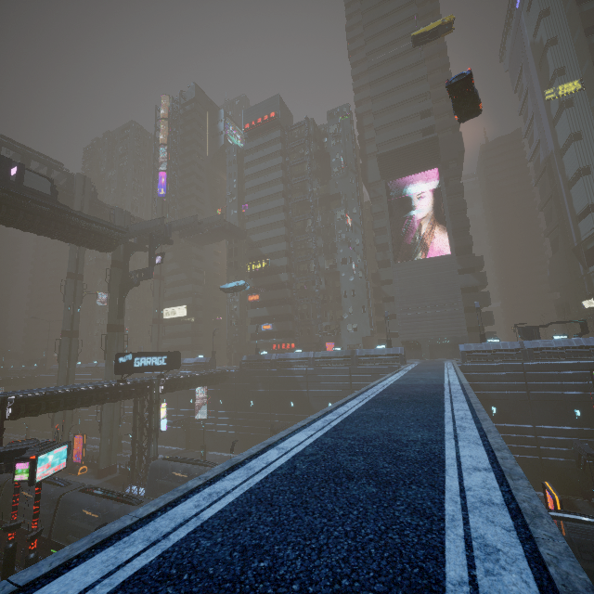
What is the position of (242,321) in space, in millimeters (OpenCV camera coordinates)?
(-11100, 5028, 60719)

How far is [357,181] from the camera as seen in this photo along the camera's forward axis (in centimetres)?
5456

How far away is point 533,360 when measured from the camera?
30.0 m

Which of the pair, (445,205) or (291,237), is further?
(291,237)

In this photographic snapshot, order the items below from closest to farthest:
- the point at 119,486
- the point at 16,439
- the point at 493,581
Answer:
1. the point at 493,581
2. the point at 119,486
3. the point at 16,439

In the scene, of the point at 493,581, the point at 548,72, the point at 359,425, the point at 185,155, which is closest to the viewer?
the point at 493,581

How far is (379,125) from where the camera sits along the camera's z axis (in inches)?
1939

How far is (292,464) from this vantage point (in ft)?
18.2

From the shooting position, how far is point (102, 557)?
3.21 metres

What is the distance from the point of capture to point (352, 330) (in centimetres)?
5103

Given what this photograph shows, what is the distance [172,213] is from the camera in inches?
2936

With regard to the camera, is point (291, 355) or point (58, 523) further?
point (291, 355)

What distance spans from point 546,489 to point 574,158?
170 feet

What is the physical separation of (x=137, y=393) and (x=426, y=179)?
65.2 metres

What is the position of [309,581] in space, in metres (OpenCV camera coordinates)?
(0.11, 2.59, 2.70)

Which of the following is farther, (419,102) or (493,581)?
(419,102)

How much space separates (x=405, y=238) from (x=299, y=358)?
40.7m

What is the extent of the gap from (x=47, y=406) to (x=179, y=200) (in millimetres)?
60759

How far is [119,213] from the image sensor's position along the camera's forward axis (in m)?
43.2

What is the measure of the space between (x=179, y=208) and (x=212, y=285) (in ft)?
67.4

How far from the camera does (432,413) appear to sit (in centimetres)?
909

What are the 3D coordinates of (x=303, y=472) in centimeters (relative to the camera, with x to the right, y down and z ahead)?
(12, 304, 514)

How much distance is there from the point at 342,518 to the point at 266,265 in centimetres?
5411
